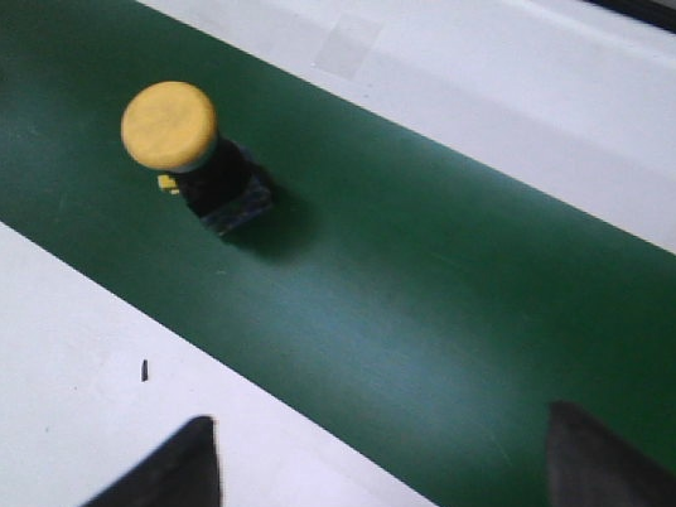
depth of the yellow button located at (169,129): 23.6cm
width of the yellow button located at (169,129) in scene: 3.6cm
